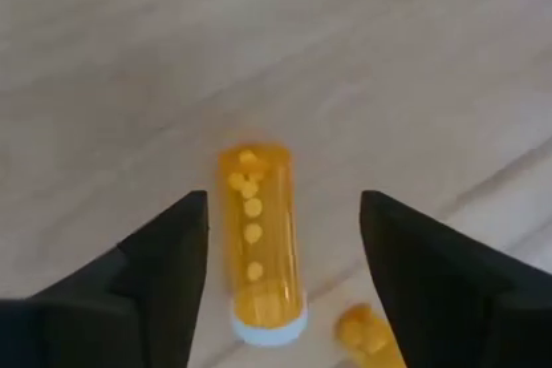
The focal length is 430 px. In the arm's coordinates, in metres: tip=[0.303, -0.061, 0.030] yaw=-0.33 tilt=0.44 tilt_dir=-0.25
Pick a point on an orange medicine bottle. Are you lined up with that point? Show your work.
Orange medicine bottle: at (260, 242)
Going straight down, the gripper lands at: (241, 172)
Offset right in the picture ≈ 0.003 m
Offset up in the picture ≈ -0.022 m
Picture right, in the arm's axes = (cos(yaw), sin(yaw)) = (cos(-0.33), sin(-0.33)) = (0.946, -0.324)
Picture up, in the arm's axes = (-sin(yaw), cos(yaw)) = (0.324, 0.946)
Move = offset right × picture right + offset up × picture up = 0.003 × (0.946, -0.324) + (-0.022) × (0.324, 0.946) = (-0.004, -0.022) m
Target = tip + move = (0.303, -0.061) + (-0.004, -0.022) = (0.299, -0.083) m
Distance to move = √((-0.004)² + (-0.022)²) = 0.022 m
Lined up (within 0.02 m)? 0.022 ≥ 0.02, so no
